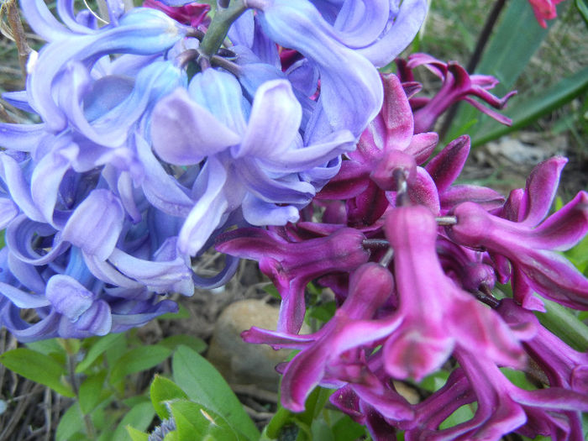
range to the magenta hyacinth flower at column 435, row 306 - 15 centimetres
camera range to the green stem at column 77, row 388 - 24 centimetres
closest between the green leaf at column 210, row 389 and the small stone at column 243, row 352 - the green leaf
